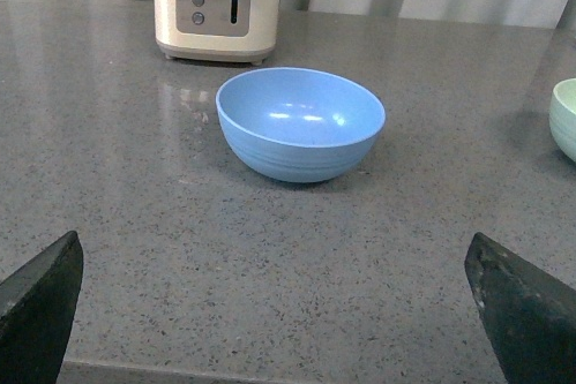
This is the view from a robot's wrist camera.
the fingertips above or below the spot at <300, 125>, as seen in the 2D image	below
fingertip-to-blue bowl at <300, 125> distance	13.4 in
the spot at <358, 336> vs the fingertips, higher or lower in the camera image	lower
